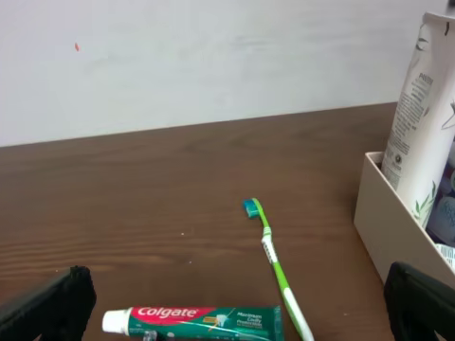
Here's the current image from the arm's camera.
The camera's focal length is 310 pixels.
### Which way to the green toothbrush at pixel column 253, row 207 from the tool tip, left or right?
Right, no doubt.

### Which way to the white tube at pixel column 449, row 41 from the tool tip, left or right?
Right, no doubt.

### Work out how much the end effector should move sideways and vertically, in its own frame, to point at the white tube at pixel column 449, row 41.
It's 0.148 meters right and 0.061 meters up.

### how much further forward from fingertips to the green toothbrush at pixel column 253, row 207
Estimated 0.247 meters.

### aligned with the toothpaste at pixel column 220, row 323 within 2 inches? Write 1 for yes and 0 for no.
0

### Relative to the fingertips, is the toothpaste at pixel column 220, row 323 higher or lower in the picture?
The toothpaste at pixel column 220, row 323 is lower in the picture.

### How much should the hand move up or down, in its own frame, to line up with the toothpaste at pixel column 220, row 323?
The gripper should go 0.143 meters down.

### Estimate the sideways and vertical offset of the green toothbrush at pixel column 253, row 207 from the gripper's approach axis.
Move 0.026 meters right and 0.133 meters down.

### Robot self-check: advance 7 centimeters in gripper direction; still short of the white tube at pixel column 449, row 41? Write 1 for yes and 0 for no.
1

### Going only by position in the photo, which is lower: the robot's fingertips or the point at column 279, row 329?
In the photo, the point at column 279, row 329 appears lower than the robot's fingertips.

